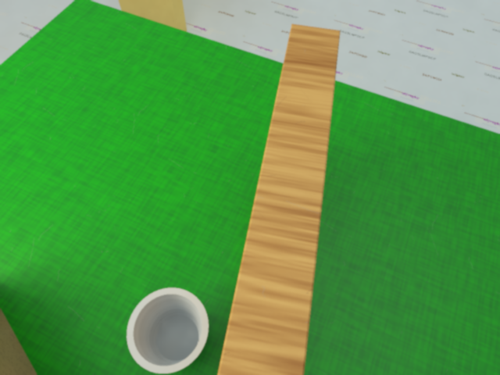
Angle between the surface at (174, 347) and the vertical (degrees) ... 90
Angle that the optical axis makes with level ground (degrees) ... 60
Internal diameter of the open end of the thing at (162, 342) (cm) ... 4.6
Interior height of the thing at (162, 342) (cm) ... 4.4
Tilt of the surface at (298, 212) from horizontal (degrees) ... 0
